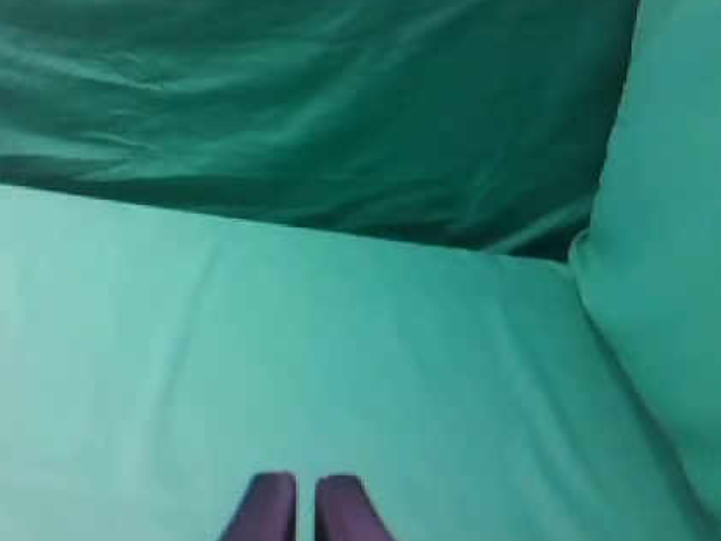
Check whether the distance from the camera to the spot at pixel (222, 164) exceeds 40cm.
Yep

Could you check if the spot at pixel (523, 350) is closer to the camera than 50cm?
Nope

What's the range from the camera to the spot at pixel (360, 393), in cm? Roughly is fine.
57

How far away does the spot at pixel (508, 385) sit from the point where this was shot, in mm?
602

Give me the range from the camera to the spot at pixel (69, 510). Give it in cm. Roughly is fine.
44

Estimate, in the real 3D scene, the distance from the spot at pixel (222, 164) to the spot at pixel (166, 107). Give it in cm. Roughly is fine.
7

